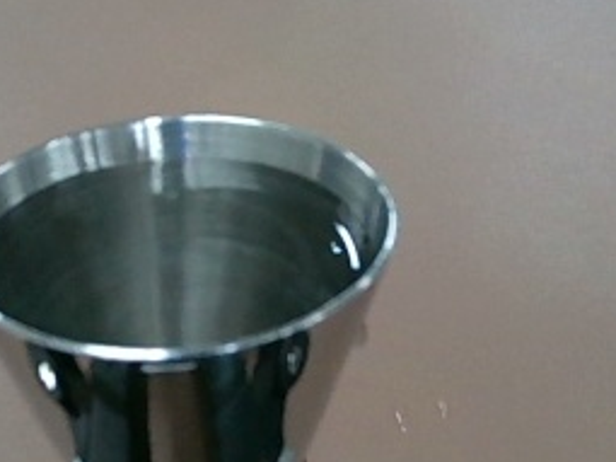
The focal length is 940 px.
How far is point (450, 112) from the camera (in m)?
0.37
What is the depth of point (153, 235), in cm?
11.7
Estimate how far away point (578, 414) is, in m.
0.23
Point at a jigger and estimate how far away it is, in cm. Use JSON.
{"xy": [175, 272], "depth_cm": 11.8}
